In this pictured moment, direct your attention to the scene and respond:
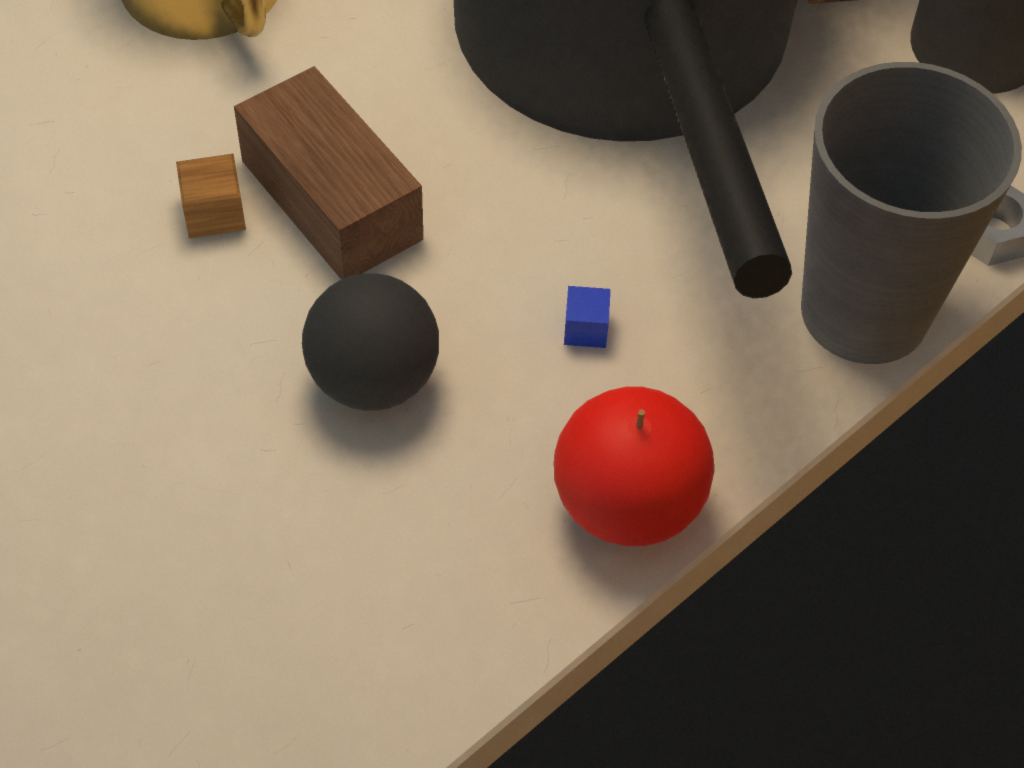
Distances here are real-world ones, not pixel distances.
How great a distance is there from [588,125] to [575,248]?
0.218 ft

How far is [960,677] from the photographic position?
5.203 feet

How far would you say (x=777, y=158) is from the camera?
0.861 metres

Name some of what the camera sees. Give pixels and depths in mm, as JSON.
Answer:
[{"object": "block", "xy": [330, 173], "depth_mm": 802}, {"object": "cube", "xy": [587, 316], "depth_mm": 786}]

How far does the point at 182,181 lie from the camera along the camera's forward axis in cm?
81.3

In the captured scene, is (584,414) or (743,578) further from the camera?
(743,578)

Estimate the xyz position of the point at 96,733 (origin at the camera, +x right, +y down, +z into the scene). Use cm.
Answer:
(-15.6, 13.2, 69.7)

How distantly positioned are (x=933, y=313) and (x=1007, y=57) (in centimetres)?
16.3

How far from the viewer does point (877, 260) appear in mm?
727

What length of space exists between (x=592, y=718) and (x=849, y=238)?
90.1 centimetres

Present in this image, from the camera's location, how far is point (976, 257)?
32.69 inches

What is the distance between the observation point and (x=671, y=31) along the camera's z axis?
0.770 metres

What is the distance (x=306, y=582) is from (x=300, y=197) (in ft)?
0.579

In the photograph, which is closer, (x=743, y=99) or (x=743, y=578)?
(x=743, y=99)

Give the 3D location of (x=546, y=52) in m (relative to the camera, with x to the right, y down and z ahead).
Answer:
(0.015, -0.148, 0.828)

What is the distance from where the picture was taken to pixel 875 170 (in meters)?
0.782

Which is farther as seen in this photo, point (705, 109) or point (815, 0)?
point (815, 0)

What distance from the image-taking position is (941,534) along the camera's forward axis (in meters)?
1.663
